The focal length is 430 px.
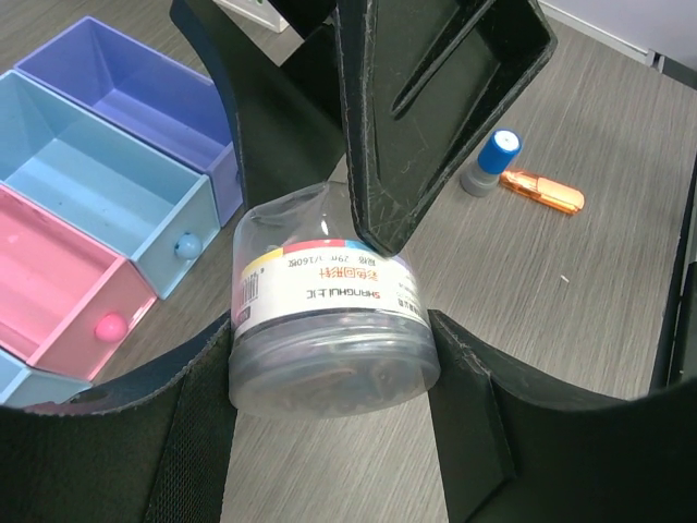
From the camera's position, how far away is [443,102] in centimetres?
12.2

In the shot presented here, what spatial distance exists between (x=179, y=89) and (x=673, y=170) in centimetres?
51.2

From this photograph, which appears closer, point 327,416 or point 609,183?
point 327,416

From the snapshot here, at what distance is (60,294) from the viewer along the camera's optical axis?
30.8 centimetres

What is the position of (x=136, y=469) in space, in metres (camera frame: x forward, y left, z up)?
(0.065, 0.033, -0.031)

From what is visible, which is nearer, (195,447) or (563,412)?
(563,412)

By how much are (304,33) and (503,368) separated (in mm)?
164

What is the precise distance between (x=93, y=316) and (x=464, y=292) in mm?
274

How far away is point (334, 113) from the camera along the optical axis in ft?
0.67

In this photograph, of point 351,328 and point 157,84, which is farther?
point 157,84

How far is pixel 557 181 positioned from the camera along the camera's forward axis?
0.43 m

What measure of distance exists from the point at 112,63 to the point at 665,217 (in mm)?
547

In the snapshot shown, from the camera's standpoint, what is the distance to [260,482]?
28.2cm

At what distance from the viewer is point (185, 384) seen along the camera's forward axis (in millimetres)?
86

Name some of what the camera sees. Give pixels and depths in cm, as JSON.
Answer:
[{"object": "purple-blue", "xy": [142, 88], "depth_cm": 37.1}]

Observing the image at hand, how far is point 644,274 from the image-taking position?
0.40 meters

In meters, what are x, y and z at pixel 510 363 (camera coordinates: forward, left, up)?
(0.095, -0.036, -0.022)

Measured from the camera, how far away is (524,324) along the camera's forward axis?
0.36 m
